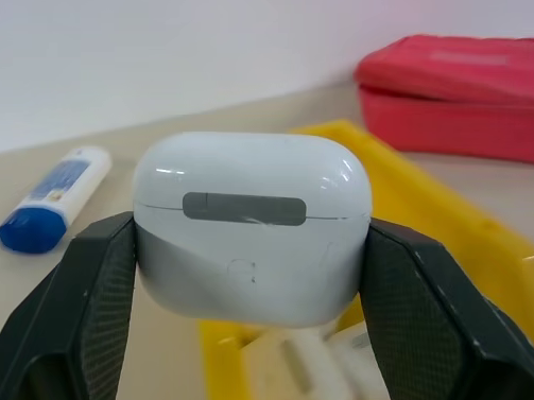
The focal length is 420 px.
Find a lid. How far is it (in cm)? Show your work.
Pixel: (234, 167)
Opposite edges: (137, 166), (368, 179)
Apparent size = √((368 - 137)² + (179 - 166)²) = 231 px
Real size ≈ 4.8 cm
Depth = focal length × real size / apparent size = 420 × 4.8 / 231 = 8.7 cm
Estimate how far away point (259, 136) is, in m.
0.09
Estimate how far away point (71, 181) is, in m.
0.37
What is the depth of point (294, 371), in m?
0.17
